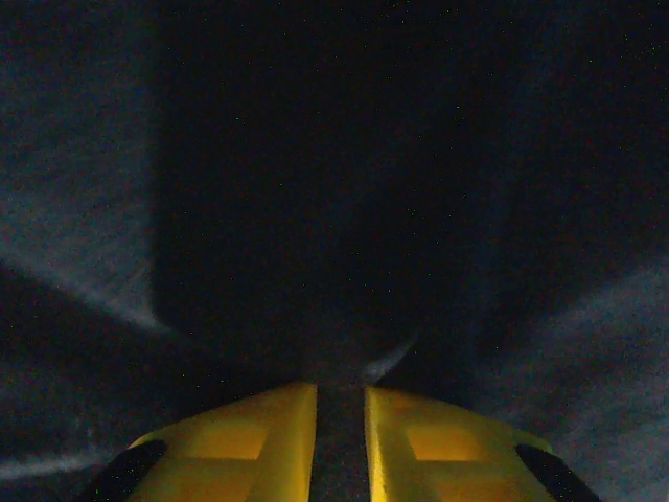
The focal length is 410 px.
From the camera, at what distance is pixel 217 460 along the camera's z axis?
0.191ft

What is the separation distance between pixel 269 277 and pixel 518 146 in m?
0.054

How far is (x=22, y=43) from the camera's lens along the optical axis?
56mm

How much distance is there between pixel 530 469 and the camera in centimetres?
5.6

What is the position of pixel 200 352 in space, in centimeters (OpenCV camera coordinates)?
(-2.8, 2.1, 8.4)

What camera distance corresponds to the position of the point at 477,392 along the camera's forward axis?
0.096 meters

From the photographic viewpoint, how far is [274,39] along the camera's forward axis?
0.063 m

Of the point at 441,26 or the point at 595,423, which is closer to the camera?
the point at 441,26

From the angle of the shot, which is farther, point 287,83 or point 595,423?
point 595,423

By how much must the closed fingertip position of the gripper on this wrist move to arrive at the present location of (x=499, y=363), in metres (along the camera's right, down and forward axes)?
(0.037, -0.008, 0.001)

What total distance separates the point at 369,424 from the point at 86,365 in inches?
2.16

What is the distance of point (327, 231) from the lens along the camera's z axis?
0.078 meters

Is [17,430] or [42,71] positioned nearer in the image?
[42,71]

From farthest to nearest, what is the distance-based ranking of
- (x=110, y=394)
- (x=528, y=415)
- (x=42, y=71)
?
(x=528, y=415) → (x=110, y=394) → (x=42, y=71)

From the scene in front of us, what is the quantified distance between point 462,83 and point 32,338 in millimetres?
87

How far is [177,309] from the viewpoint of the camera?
80 millimetres

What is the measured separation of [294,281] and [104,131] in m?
0.042

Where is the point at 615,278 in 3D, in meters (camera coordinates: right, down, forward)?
(0.062, 0.006, 0.089)

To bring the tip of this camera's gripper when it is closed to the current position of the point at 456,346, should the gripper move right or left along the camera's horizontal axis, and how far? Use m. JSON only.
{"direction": "right", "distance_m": 0.026}

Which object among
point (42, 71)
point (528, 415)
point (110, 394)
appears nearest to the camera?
point (42, 71)

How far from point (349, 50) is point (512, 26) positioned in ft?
0.091

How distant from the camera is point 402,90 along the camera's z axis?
0.230ft

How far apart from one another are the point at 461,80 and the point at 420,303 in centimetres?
4.4

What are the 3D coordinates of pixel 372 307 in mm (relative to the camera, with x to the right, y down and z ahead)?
(8, 12, 85)

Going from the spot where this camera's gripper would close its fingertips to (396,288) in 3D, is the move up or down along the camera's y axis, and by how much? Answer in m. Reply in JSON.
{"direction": "up", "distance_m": 0.026}

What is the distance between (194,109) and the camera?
65mm

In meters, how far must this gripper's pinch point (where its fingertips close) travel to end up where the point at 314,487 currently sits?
0.029
